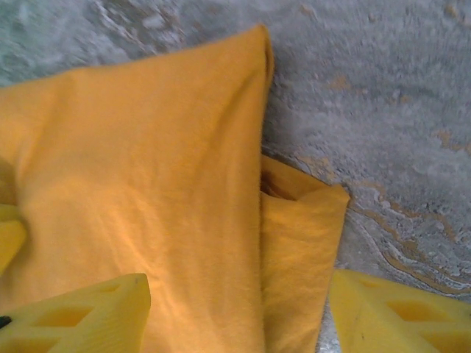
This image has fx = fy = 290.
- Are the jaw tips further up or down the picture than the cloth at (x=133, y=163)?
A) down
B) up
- A
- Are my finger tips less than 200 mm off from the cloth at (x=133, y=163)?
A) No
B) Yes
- B
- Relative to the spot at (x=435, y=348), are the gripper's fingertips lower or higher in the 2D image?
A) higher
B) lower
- A
